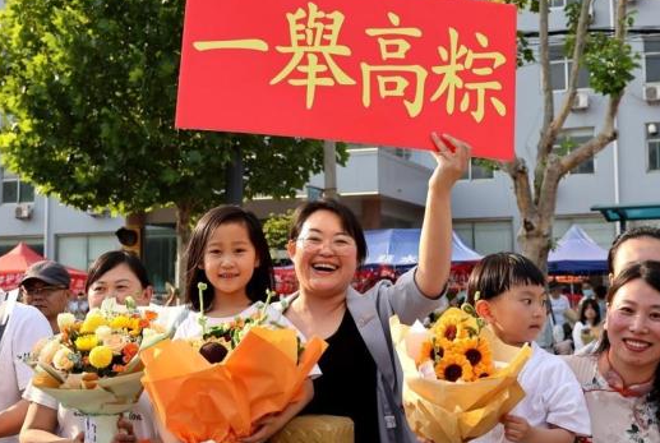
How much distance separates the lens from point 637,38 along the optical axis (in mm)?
20805

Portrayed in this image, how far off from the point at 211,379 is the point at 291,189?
11431mm

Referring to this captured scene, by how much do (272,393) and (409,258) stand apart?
12768mm

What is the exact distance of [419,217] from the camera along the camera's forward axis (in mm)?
23722

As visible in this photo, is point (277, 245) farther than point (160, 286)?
No

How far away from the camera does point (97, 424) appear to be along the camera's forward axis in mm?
2509

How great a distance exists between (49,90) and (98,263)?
30.2 feet

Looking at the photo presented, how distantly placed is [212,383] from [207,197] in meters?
10.3

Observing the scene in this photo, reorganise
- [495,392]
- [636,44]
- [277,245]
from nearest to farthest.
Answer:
[495,392]
[277,245]
[636,44]

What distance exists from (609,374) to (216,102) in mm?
1589

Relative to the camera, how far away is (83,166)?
12324mm

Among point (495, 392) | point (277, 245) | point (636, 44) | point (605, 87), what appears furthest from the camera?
point (636, 44)

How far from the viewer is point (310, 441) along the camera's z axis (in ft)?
7.57

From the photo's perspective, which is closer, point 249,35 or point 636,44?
point 249,35

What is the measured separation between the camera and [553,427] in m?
2.55

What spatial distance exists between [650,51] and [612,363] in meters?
19.8

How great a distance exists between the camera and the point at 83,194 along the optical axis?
41.4ft

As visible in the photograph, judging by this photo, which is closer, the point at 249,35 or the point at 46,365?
the point at 46,365

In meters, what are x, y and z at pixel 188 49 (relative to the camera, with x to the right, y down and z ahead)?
(-0.50, -0.60, 3.02)

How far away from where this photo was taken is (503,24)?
3.02 meters

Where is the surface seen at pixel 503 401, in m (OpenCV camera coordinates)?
(0.45, 0.47, 2.23)

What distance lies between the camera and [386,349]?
2.68 m

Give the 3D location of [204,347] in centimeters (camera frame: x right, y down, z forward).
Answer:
(-32, 33, 223)
